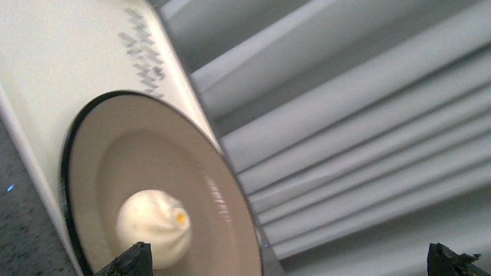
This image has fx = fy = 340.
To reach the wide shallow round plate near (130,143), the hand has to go left.
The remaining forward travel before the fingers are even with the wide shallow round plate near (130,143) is 6.9 in.
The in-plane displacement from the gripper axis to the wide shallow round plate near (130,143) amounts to 4.4 in left and 1.8 in down.
